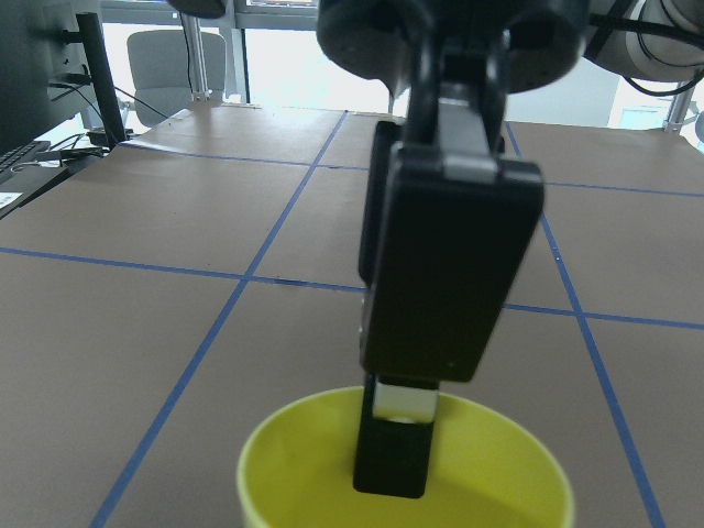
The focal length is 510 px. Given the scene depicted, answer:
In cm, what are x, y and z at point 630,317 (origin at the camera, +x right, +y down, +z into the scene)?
(32.5, 6.0, 59.5)

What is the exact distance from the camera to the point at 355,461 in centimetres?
14.5

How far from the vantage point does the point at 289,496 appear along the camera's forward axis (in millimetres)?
137

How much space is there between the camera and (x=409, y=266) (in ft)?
0.445

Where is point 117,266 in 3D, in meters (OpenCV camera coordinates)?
(-0.299, 0.001, 0.649)

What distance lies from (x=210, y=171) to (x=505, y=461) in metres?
0.876

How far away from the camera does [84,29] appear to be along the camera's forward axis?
1009mm

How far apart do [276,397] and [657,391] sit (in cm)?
36.6

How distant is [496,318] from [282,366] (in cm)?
38.7

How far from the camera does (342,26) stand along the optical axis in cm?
16.8

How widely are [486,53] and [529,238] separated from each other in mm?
59

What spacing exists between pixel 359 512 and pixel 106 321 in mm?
491

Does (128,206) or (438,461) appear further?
(128,206)

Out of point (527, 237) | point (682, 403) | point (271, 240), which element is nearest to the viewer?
point (527, 237)

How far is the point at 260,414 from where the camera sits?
1.484 feet

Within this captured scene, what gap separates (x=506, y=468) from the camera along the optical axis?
144 millimetres

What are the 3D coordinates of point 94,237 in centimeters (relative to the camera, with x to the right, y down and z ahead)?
(-36.0, -4.1, 71.3)

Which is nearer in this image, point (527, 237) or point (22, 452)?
point (527, 237)

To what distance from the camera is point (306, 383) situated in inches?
19.13

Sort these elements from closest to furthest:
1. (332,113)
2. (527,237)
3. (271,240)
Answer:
(527,237) < (271,240) < (332,113)

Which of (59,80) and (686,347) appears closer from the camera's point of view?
(686,347)

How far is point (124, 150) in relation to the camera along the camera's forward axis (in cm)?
101.3

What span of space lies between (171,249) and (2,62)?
49.0 cm
